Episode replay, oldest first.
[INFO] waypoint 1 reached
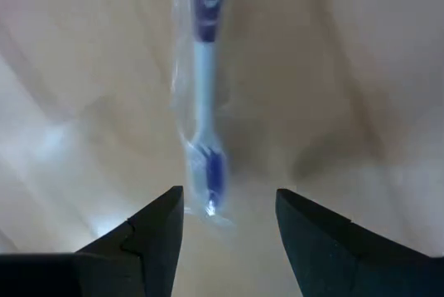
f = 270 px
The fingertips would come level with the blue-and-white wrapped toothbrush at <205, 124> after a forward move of 1 cm.
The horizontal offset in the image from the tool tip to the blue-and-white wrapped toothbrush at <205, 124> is 1 cm left.
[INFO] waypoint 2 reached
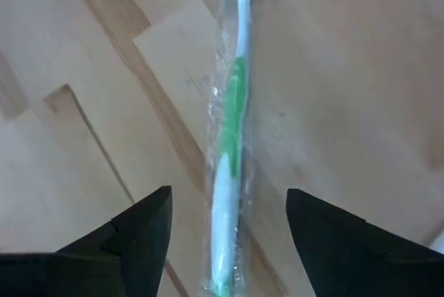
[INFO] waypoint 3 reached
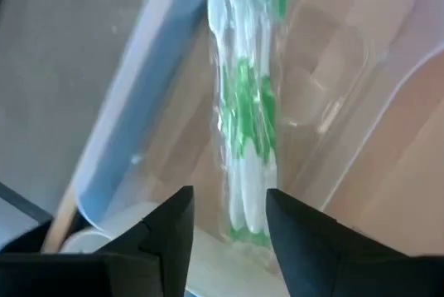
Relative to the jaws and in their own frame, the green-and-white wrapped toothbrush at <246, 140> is 2 cm right, 0 cm up and 7 cm forward.
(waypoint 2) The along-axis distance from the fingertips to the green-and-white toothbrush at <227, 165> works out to 3 cm.
